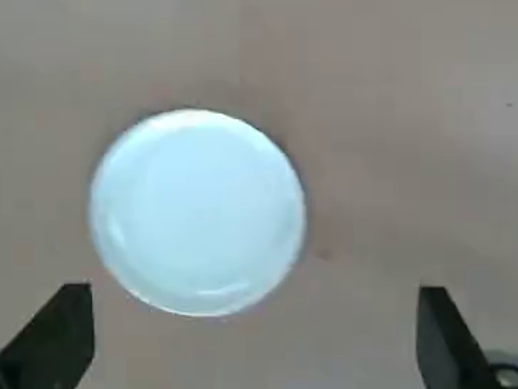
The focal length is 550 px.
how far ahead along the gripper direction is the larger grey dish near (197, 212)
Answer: 327 millimeters
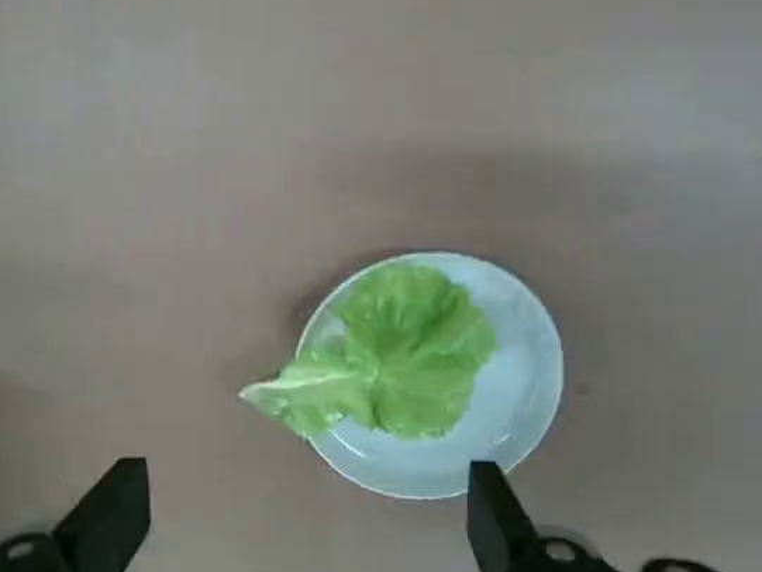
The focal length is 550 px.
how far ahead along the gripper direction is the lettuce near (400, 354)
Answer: 206 millimeters
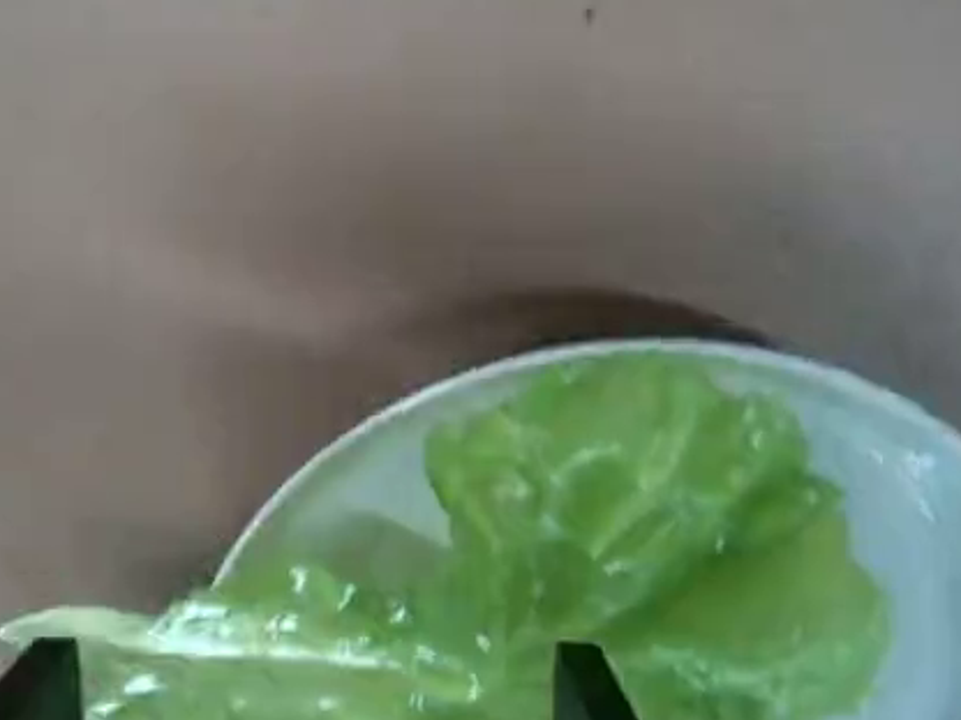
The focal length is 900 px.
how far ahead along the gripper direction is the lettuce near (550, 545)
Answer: 15 millimeters
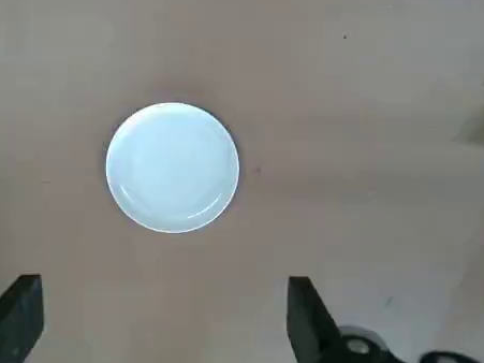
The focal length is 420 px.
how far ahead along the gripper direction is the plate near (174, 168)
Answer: 431 millimeters
